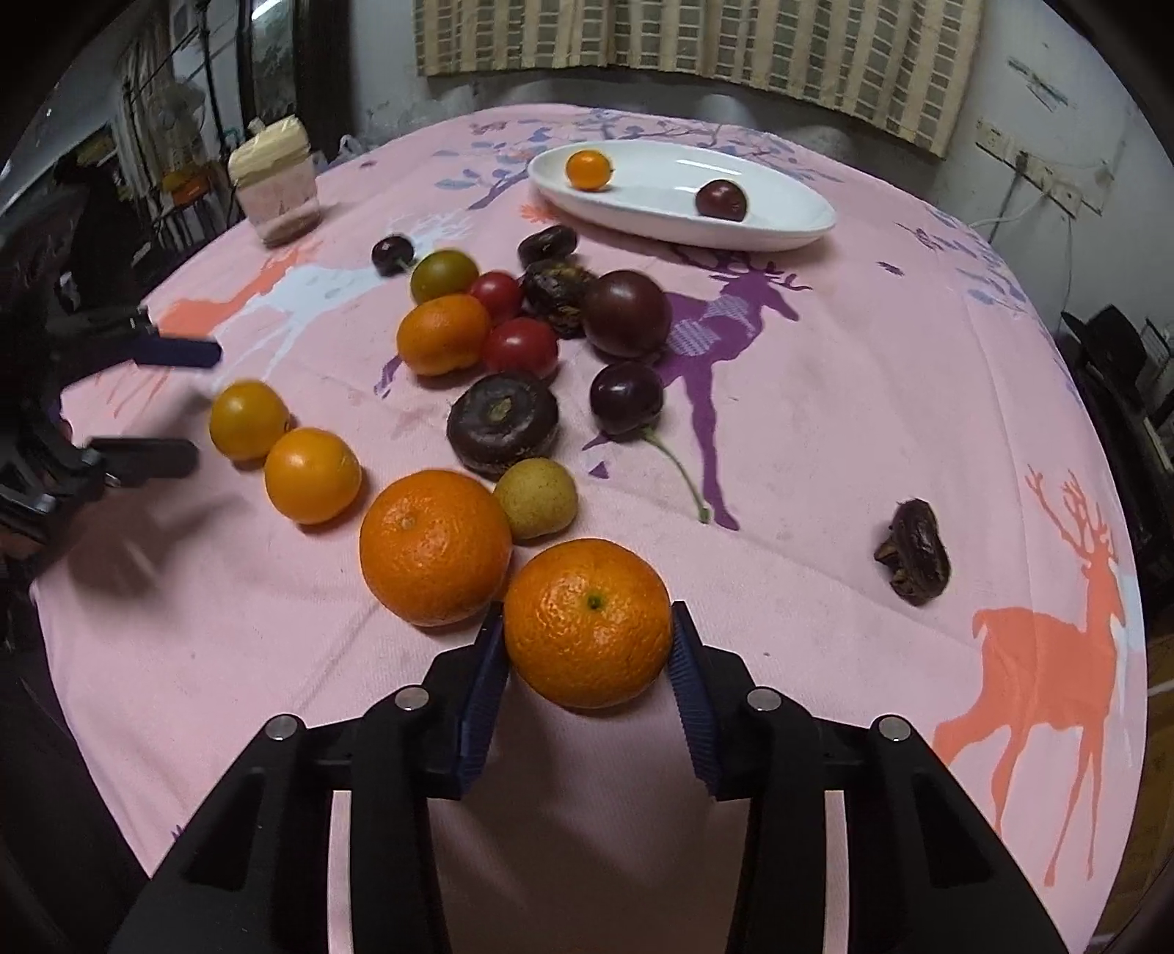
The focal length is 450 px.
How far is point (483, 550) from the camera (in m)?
0.11
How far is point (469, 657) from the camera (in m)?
0.09
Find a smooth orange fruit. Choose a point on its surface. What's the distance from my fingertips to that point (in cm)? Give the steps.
Where the fingertips would meet: at (593, 624), depth ≈ 12.9 cm
Smooth orange fruit: at (588, 627), depth ≈ 9.9 cm
Forward = object depth - fingertip depth = 9.9 - 12.9 = -3.0 cm
Right of the fingertips ≈ -0.1 cm
Down from the fingertips ≈ -0.8 cm
Straight-line distance = √(forward² + right² + down²) = √((-3.0)² + (-0.1)² + (-0.8)²) = 3.1 cm
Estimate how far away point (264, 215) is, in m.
0.27
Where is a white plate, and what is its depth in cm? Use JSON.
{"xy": [654, 183], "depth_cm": 34.2}
